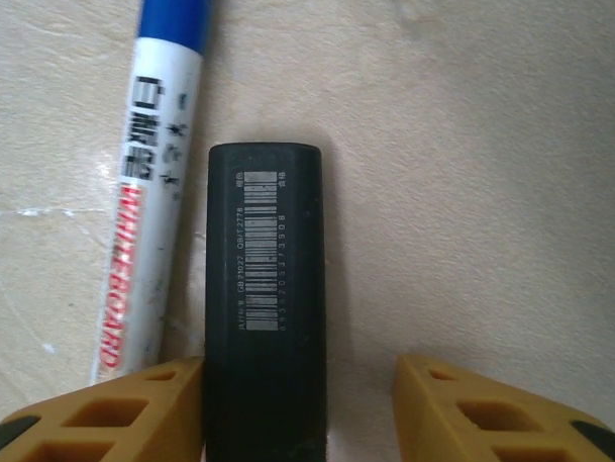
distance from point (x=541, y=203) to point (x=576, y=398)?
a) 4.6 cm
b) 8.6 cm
a)
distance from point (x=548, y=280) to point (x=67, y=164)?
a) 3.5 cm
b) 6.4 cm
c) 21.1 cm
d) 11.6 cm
d)
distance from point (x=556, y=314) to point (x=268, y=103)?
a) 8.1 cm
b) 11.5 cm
a)
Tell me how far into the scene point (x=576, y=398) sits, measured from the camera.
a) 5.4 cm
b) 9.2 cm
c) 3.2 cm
b)
